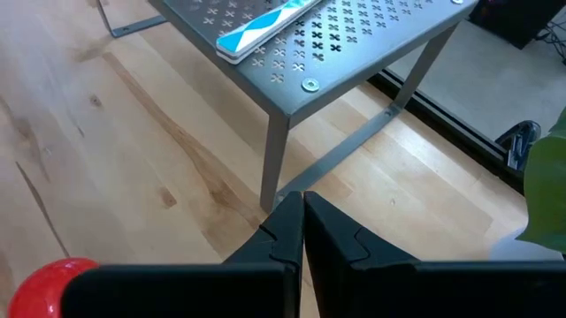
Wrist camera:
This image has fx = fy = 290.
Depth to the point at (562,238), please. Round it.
12 cm
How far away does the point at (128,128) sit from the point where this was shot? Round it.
29 cm
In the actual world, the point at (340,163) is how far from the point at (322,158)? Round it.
2 cm
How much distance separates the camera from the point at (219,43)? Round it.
15 cm
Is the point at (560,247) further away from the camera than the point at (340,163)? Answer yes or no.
no
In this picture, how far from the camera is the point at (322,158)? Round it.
30 cm
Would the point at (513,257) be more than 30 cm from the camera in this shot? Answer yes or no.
no
